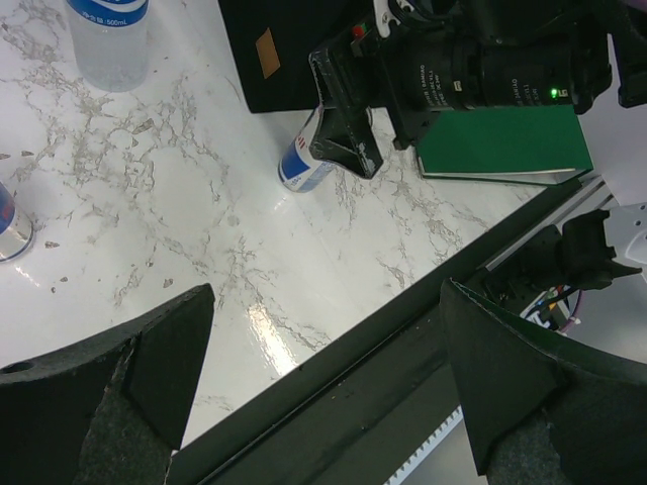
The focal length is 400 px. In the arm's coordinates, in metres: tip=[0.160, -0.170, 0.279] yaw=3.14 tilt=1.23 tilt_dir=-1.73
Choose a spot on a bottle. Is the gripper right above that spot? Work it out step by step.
Bottle: pixel (106, 27)
Where the gripper would land: (215, 343)
Gap right in the image ≈ -0.126 m
Gap up in the image ≈ 0.250 m
Image right, in the arm's axes = (cos(yaw), sin(yaw)) = (cos(3.14), sin(3.14)) = (-1.000, 0.002)
Image up, in the arm's axes = (-sin(yaw), cos(yaw)) = (-0.002, -1.000)
Move = gap right · image right + gap up · image up = -0.126 · (-1.000, 0.002) + 0.250 · (-0.002, -1.000) = (0.126, -0.250) m
Goal = tip + move = (0.160, -0.170) + (0.126, -0.250) = (0.286, -0.420) m
Length of the move = √(0.126² + (-0.250)²) = 0.280 m
Lined up (within 0.02 m)? 0.280 ≥ 0.02, so no
